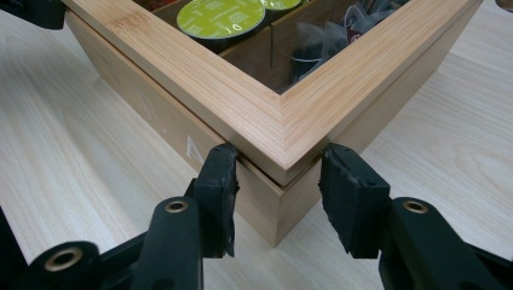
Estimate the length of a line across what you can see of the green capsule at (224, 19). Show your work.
Real span ≈ 5.0 cm
Edge pixels: (177, 19), (261, 19)
Apparent span = 261 − 177 = 84 px
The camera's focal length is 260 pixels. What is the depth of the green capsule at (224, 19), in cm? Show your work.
Depth = focal length × real span / apparent span = 260 × 5.0 / 84 = 15.5 cm
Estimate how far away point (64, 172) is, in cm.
19.1
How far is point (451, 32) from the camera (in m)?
0.18
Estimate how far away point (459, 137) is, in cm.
20.1
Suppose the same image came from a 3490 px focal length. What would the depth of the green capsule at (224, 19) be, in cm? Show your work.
Depth = focal length × real span / apparent span = 3490 × 5.0 / 84 = 207.7 cm
